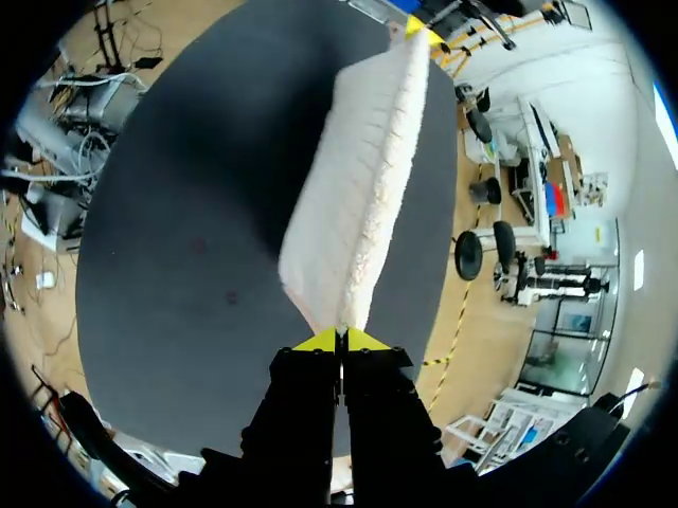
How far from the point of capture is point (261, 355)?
284 mm

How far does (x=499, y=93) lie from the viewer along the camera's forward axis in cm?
147.4

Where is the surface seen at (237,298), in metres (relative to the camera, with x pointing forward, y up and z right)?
(0.273, -0.065, -0.143)

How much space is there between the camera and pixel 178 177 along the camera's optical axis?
23.0 centimetres

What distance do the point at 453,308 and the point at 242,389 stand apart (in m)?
1.81

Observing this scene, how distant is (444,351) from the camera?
64.82 inches

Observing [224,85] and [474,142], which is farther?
[474,142]

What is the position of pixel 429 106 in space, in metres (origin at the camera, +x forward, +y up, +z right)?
(0.470, 0.383, 0.227)

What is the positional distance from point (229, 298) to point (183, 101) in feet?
1.04

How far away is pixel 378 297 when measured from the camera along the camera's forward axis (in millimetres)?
381

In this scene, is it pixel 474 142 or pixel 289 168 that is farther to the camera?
pixel 474 142

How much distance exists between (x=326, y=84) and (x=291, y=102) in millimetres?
91

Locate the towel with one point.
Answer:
[360,191]

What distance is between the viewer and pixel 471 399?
6.614 ft

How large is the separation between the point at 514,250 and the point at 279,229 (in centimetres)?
139.0

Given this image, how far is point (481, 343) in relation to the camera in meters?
1.99

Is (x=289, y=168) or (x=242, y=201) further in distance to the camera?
(x=289, y=168)

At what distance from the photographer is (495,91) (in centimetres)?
148.6
